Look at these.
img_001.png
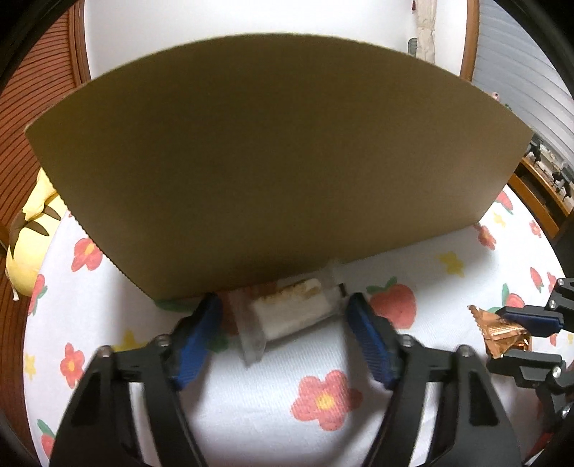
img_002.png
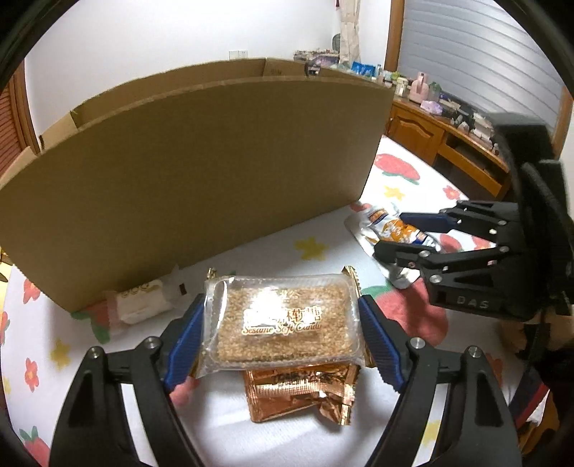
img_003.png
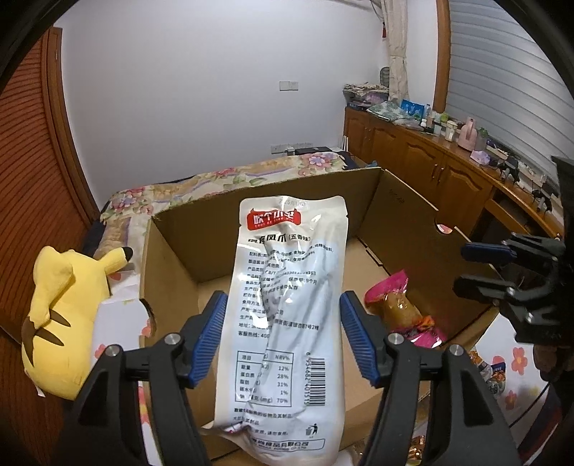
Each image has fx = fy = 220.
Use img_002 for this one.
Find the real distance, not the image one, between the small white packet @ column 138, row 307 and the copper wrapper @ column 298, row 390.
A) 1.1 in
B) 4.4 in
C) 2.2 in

B

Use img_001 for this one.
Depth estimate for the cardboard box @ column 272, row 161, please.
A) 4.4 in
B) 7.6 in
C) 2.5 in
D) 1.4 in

C

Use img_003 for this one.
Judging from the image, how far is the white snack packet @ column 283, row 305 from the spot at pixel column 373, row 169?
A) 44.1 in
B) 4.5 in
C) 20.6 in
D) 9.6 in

D

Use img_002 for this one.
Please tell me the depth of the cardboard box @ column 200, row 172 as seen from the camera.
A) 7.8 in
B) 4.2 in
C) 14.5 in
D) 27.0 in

B

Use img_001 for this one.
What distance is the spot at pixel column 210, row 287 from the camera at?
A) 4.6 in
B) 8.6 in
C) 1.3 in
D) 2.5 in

A

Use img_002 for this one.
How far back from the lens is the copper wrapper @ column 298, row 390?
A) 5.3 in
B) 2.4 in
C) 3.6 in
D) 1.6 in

C

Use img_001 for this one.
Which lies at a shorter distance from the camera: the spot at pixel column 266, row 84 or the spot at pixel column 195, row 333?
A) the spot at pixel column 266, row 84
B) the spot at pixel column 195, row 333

A

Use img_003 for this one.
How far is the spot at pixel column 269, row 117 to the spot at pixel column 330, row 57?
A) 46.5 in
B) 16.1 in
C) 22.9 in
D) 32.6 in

D

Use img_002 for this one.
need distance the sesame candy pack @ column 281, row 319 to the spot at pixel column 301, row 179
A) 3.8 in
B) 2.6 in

A

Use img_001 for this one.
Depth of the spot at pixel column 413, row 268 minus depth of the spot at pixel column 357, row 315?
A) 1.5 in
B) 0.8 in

A

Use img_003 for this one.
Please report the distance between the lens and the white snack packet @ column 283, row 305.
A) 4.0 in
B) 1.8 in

A

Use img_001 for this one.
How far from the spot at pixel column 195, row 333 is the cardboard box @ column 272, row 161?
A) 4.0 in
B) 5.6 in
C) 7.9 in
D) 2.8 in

D

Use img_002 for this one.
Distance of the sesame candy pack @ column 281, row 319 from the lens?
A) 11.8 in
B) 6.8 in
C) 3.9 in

C

